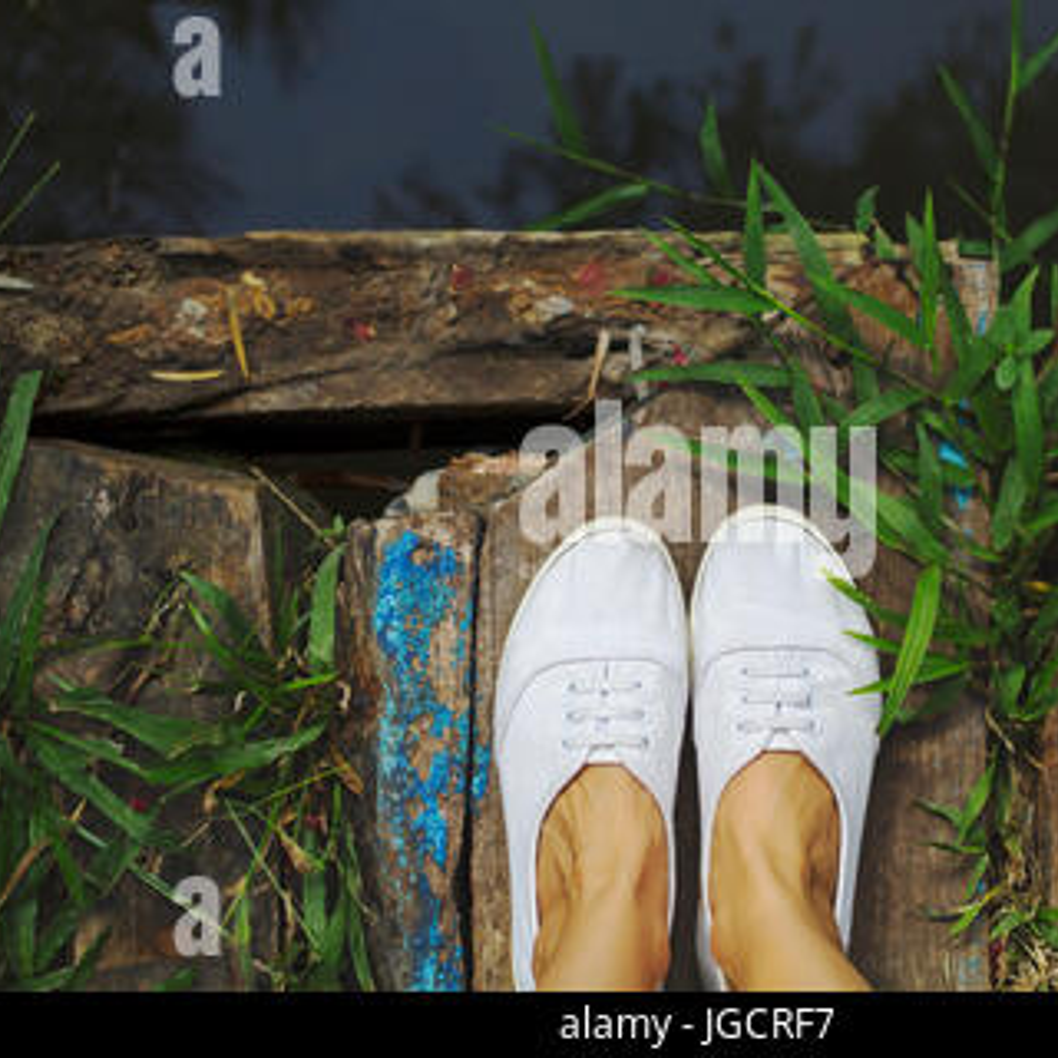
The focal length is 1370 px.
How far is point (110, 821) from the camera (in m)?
0.661
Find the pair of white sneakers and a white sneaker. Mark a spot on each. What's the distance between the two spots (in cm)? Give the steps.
Pair of white sneakers: at (639, 686), depth ≈ 68.3 cm
White sneaker: at (781, 679), depth ≈ 68.5 cm
Gap across the image ≈ 7.1 cm
Depth gap = 68.5 - 68.3 = 0.2 cm
Total distance = √(gap across the image² + depth gap²) = √(7.1² + 0.2²) = 7.1 cm
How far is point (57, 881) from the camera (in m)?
0.662
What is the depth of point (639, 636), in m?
0.685
